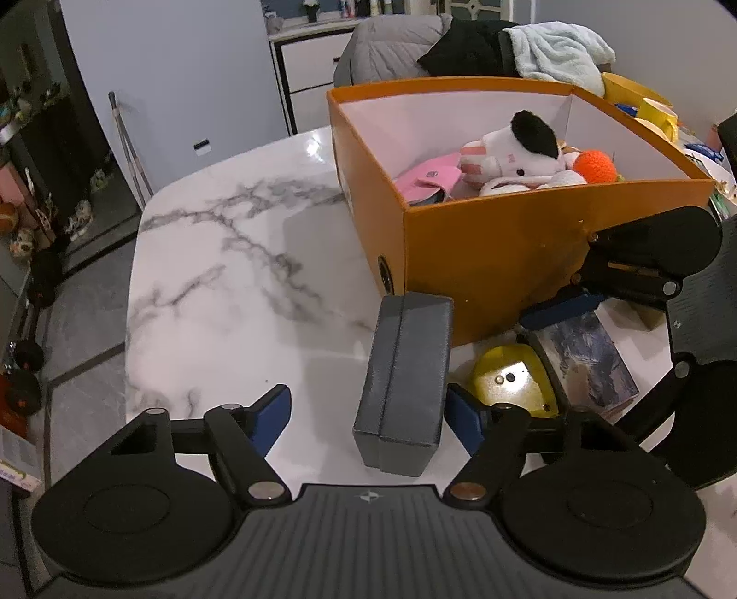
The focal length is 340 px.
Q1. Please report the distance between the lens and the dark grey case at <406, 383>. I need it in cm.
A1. around 13.5cm

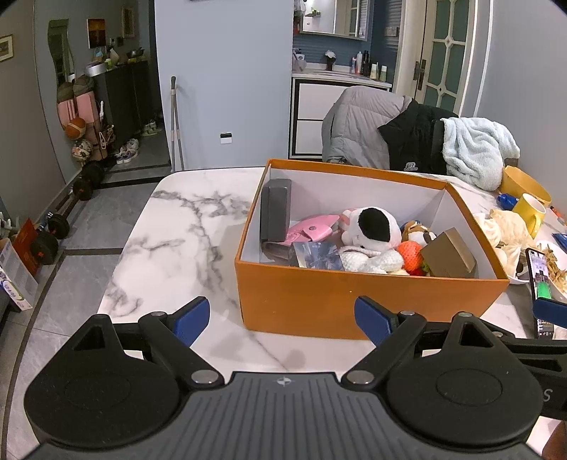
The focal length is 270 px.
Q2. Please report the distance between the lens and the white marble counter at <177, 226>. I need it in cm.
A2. around 42.8cm

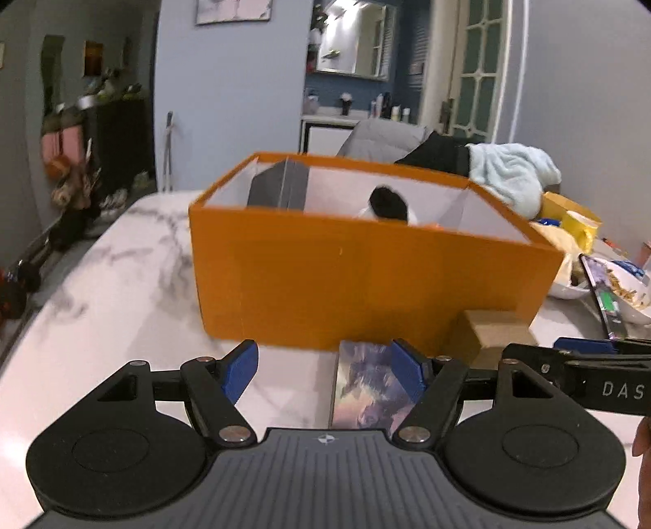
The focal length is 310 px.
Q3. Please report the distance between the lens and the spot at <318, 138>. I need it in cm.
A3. around 184.3cm

